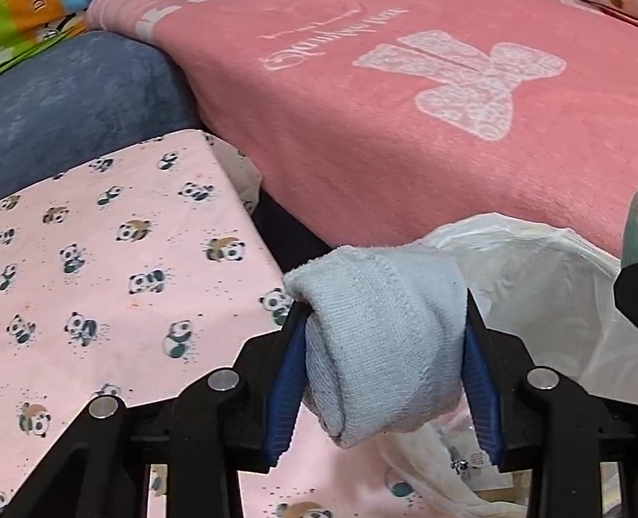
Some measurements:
How far does the spot at (396,479) lie from the point of view of this shot, in mm? No need to be exact. Digits only.
Answer: 236
How far does the spot at (415,392) lie from the point of view of this shot, in mm? No need to be exact. Digits only.
Answer: 103
What's the camera's distance to the spot at (416,191), in mm? No need to be exact. Digits only.
Answer: 422
How much farther off is the spot at (525,111) than the spot at (388,343), in mm? No need to be exact. Digits only.
Answer: 304
